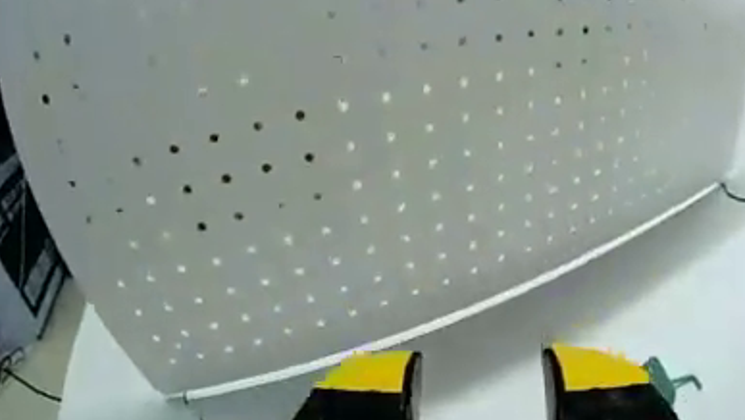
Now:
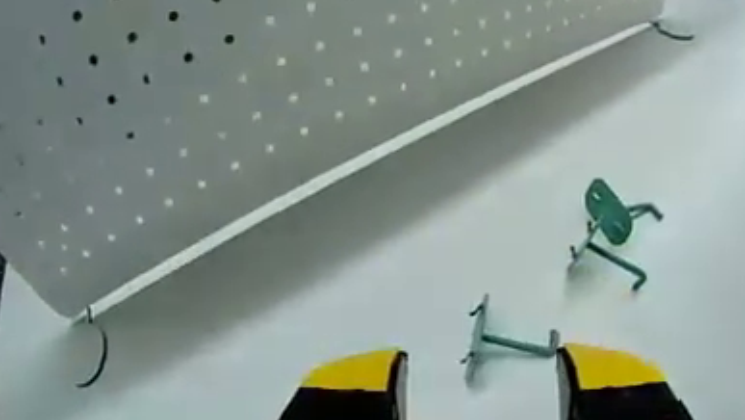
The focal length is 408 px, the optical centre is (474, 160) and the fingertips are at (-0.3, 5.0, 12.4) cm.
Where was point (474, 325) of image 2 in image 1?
out of view
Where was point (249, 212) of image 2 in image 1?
[342, 350]
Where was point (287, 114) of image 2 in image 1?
[365, 264]
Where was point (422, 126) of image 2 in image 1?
[494, 297]
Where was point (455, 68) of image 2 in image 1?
[523, 228]
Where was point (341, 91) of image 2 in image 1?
[416, 247]
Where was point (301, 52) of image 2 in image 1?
[383, 212]
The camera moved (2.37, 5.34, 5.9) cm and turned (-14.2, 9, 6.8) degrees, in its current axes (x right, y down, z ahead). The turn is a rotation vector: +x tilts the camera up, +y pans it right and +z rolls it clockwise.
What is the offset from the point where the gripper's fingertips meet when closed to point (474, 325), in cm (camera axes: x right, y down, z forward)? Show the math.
Match in image 1: out of view, so can't triangulate
Depth by eye ≈ 18.9 cm
Right of the camera ≈ 0.0 cm
Down from the camera ≈ 8.1 cm
From the fingertips = (right, down, depth) − fingertips = (0.0, 8.1, 18.9) − (-0.3, 5.0, 12.4) = (0.3, 3.1, 6.5) cm
Between the fingers? no
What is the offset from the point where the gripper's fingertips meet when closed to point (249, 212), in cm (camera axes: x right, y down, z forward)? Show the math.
Match in image 1: (342, 350)
Lens distortion: too large to triangulate
Depth by eye ≈ 24.7 cm
Right of the camera ≈ -15.4 cm
Down from the camera ≈ 3.6 cm
From the fingertips = (right, down, depth) − fingertips = (-15.4, 3.6, 24.7) − (-0.3, 5.0, 12.4) = (-15.1, -1.4, 12.3) cm
Between the fingers? no
